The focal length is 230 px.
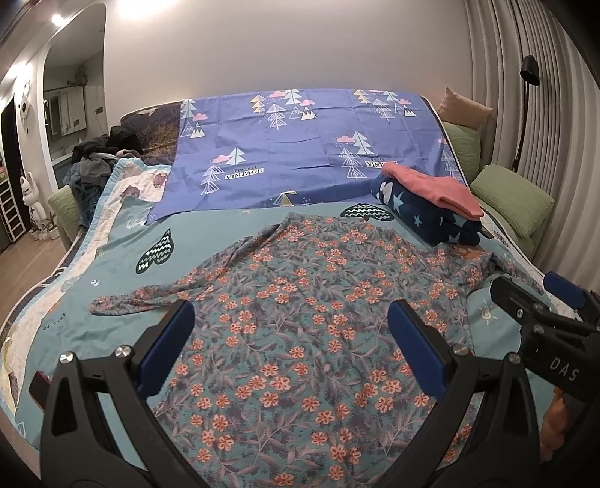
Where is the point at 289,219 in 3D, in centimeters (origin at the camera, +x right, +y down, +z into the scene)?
(-0.1, -4.1, 51.4)

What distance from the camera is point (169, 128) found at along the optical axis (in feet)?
3.437

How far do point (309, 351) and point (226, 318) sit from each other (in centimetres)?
13.4

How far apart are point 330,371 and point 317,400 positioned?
39 mm

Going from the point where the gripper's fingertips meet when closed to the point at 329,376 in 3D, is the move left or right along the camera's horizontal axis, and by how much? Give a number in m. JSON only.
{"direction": "right", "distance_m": 0.045}

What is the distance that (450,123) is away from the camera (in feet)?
3.344

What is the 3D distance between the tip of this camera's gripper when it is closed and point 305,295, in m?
0.218

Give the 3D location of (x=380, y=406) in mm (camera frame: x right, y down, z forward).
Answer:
(98, 183, 183)

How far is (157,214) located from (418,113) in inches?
55.71

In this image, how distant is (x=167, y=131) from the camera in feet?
3.440

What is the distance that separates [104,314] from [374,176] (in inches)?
40.03

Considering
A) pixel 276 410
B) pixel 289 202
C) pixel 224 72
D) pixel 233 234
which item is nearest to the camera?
pixel 276 410

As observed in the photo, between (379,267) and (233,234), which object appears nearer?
(379,267)

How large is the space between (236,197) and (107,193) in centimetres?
64.6

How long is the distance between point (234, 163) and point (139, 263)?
0.600m

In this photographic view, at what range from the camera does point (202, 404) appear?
203 millimetres

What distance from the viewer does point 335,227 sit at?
49.7cm

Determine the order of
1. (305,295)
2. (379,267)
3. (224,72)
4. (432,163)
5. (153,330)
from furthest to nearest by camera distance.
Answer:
(224,72)
(432,163)
(379,267)
(305,295)
(153,330)

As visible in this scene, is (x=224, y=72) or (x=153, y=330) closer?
(x=153, y=330)

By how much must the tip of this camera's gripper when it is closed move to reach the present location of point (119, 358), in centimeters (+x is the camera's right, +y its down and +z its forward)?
(-6.2, 1.0, -7.3)

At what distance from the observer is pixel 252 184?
33.43 inches

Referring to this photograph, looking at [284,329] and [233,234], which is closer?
[284,329]

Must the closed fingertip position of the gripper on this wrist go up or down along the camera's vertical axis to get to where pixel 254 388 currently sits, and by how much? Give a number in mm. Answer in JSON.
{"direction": "down", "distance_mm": 136}

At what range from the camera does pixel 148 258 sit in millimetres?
571

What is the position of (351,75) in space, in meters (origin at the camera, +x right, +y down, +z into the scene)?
(0.367, -0.955, 1.076)

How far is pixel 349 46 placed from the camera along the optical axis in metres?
0.972

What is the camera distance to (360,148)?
959mm
